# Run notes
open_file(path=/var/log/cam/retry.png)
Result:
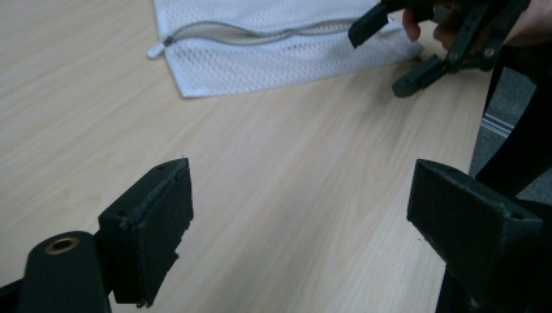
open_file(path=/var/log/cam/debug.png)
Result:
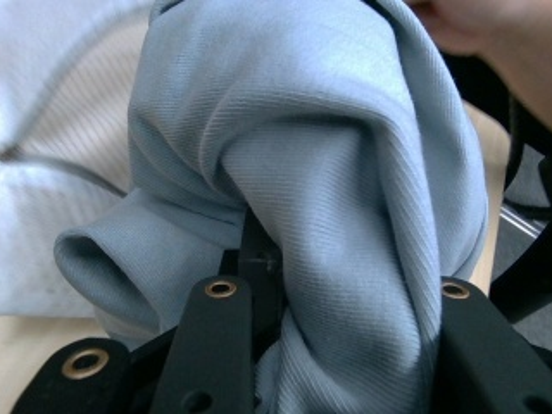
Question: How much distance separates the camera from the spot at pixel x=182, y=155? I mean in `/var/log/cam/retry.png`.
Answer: 22.7 centimeters

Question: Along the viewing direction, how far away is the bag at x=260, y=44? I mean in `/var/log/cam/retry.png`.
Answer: 30.9 centimeters

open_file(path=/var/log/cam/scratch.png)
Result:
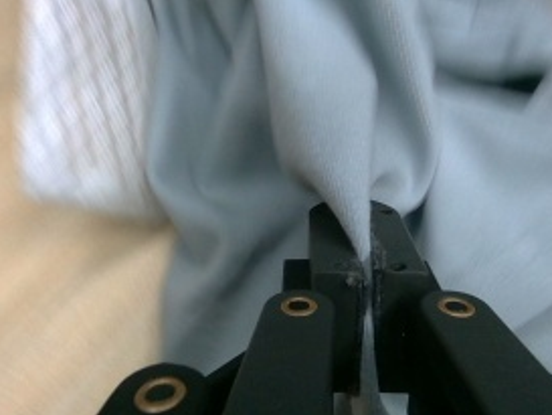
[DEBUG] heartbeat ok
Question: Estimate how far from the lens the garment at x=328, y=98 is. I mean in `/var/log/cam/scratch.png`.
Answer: 9.0 centimeters

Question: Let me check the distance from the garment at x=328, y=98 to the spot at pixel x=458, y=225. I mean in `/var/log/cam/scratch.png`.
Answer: 4.8 centimeters

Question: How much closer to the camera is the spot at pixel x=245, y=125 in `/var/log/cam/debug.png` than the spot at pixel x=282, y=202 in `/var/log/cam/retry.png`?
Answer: 13.5 centimeters

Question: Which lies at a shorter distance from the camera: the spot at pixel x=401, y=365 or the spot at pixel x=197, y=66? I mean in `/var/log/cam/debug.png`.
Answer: the spot at pixel x=401, y=365

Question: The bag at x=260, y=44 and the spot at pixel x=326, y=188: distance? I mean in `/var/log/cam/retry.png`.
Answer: 17.8 centimeters

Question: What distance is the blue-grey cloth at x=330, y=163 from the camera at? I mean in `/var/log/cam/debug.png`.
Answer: 7.4 centimeters

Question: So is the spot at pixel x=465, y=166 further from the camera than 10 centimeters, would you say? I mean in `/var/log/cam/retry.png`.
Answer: yep

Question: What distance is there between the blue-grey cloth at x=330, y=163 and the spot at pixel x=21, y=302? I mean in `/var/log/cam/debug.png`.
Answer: 19.0 centimeters

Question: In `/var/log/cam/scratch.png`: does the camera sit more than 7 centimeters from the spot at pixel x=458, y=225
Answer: yep

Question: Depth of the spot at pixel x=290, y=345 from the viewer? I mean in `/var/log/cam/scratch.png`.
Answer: 6.2 centimeters

